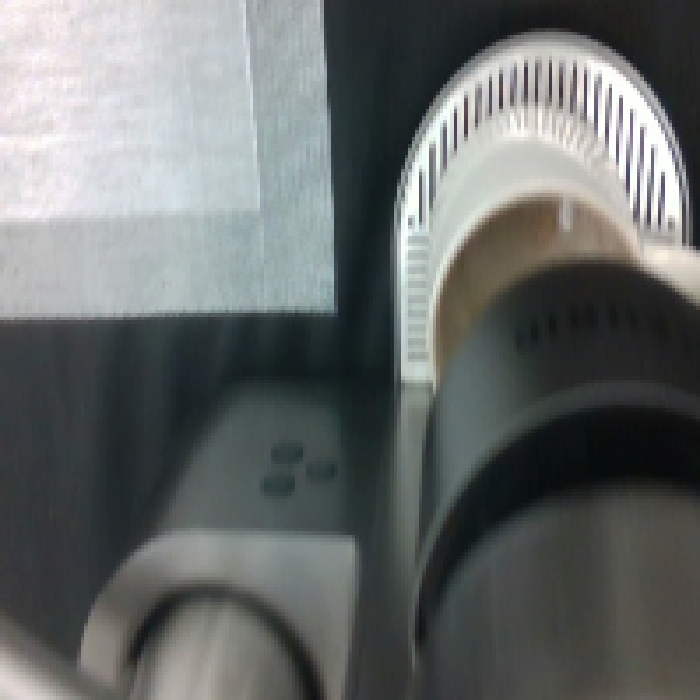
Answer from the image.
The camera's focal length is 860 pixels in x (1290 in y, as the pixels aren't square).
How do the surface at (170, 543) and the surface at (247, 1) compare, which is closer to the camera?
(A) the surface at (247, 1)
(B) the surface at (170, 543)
(B) the surface at (170, 543)
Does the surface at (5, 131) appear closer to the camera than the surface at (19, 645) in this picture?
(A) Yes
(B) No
(B) No
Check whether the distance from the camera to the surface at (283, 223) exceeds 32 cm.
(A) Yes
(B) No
(A) Yes
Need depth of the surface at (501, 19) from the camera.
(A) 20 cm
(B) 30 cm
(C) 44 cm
(C) 44 cm
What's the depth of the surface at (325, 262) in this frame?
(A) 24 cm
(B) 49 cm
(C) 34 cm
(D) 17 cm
(B) 49 cm
